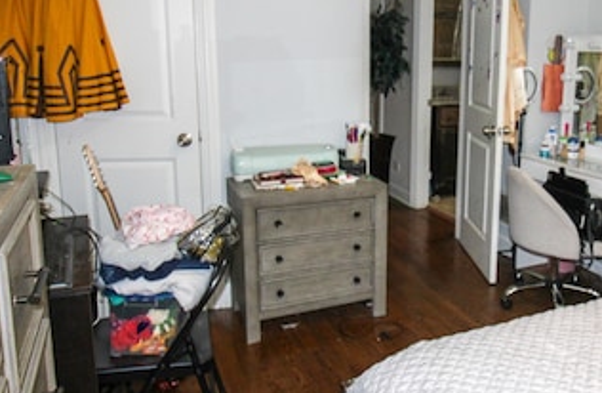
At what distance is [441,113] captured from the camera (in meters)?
5.17

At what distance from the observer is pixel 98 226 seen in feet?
10.1

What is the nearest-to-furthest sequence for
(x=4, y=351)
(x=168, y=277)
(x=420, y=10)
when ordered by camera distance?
(x=4, y=351)
(x=168, y=277)
(x=420, y=10)

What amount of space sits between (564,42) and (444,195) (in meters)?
2.16

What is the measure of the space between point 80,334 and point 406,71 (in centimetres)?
375

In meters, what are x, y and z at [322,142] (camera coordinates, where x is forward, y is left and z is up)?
(3.30, -0.14, 0.31)

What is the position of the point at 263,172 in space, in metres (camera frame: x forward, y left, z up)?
(3.01, 0.17, 0.12)

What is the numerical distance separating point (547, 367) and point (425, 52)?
3709 mm

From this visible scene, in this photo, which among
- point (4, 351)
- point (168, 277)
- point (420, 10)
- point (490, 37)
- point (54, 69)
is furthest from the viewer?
point (420, 10)

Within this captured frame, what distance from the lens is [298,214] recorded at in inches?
111

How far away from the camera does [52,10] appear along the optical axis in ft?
8.73

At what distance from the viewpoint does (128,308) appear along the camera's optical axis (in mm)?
2077

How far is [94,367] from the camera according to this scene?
1.71m

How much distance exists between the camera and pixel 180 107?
3034 mm

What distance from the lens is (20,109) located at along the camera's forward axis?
2686 millimetres

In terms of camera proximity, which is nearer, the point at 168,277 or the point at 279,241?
the point at 168,277

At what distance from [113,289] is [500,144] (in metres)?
2.05

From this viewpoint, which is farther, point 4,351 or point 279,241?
point 279,241

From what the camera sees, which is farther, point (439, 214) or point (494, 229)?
point (439, 214)

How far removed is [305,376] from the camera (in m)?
2.58

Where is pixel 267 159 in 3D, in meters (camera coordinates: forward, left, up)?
(3.02, 0.15, 0.19)

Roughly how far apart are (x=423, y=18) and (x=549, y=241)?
245cm

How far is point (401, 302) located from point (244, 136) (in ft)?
4.04
